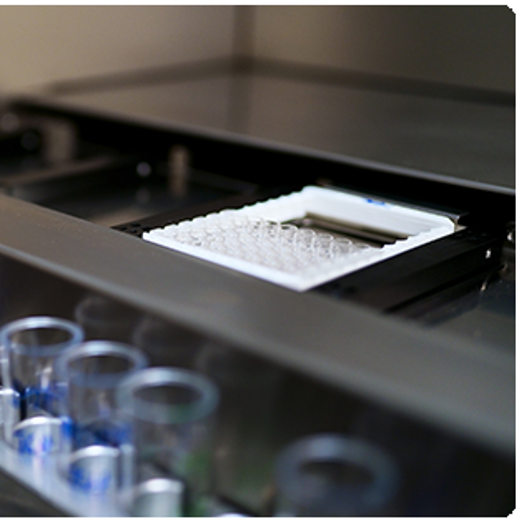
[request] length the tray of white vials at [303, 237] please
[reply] It's 121 mm long.
